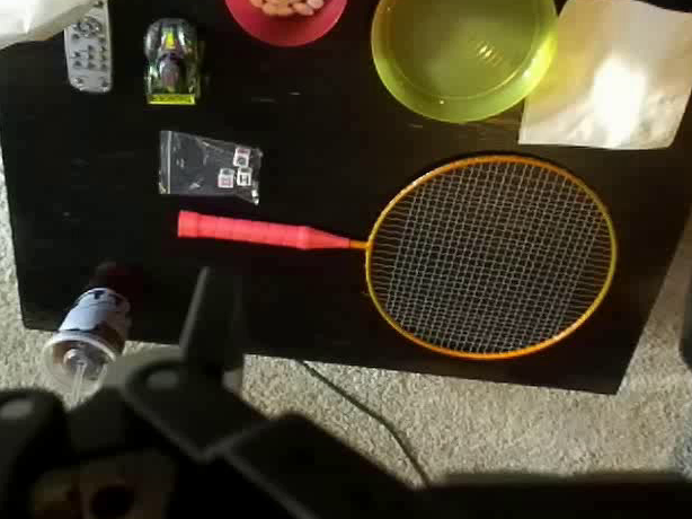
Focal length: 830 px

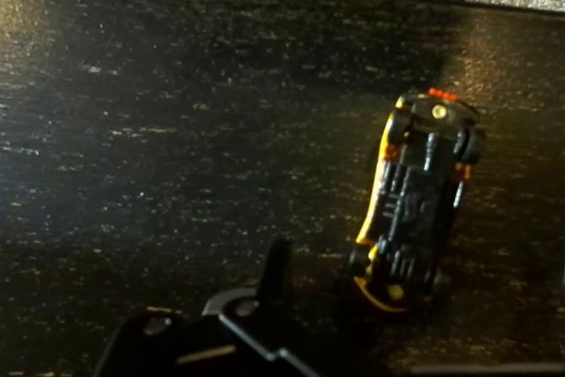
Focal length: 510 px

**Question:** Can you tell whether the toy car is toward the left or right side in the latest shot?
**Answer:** right

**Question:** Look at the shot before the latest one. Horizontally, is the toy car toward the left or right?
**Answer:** left

